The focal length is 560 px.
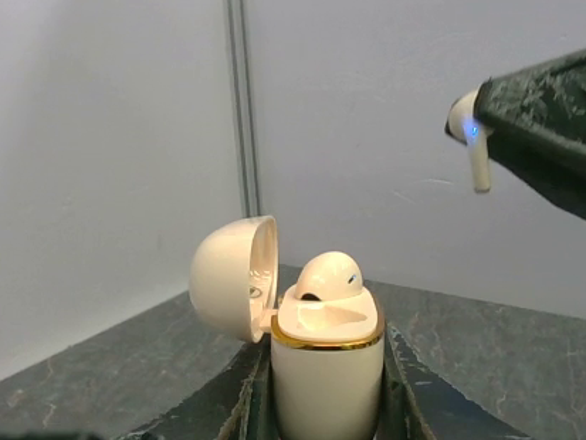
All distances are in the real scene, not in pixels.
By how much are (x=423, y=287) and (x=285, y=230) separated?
283mm

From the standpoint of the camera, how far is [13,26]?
693 mm

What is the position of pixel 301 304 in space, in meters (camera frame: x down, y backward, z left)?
(0.018, -0.119, -0.002)

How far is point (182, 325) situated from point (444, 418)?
73.9 centimetres

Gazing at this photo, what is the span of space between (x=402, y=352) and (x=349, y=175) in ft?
2.71

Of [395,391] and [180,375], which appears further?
[180,375]

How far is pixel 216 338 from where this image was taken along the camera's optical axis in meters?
0.75

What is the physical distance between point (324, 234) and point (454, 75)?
349mm

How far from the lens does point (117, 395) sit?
62.6 centimetres

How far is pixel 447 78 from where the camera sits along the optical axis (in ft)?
2.64

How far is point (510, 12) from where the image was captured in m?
0.73

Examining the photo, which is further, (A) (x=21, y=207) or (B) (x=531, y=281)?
(B) (x=531, y=281)

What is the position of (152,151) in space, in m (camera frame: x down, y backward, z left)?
(-0.103, -0.878, 0.212)

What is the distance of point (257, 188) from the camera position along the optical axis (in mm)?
1053

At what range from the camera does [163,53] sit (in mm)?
877

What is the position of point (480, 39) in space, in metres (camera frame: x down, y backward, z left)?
(-0.248, -0.765, -0.257)

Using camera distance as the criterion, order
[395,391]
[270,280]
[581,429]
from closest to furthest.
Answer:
[395,391] → [270,280] → [581,429]

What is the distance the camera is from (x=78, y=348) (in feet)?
2.44

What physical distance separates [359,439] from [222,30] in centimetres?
94.2

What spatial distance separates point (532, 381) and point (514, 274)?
0.24 m

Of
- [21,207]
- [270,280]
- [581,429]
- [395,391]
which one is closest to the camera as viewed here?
[395,391]

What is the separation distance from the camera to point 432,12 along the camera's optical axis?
0.80 meters

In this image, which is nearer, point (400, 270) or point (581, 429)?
point (581, 429)
